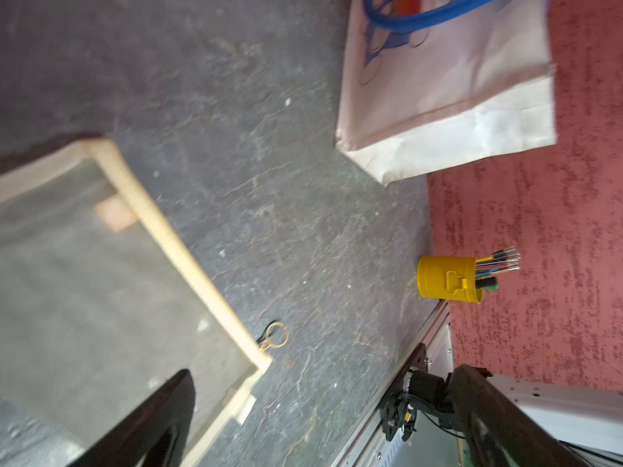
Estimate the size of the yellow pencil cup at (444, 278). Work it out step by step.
Physical size: about 11.3 cm
Opposite edges: (417, 277), (474, 280)
Size in the image = sqrt((474 - 417)^2 + (280 - 277)^2) = 57 px
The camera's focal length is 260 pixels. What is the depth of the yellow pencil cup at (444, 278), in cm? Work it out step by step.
Depth = focal length * physical size / size in the image = 260 * 11.3 / 57 = 51.5 cm
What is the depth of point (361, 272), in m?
0.421
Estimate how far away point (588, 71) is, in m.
0.501
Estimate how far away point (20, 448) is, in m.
0.146
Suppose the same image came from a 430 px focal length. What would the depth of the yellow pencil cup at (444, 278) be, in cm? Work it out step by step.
Depth = focal length * physical size / size in the image = 430 * 11.3 / 57 = 85.2 cm
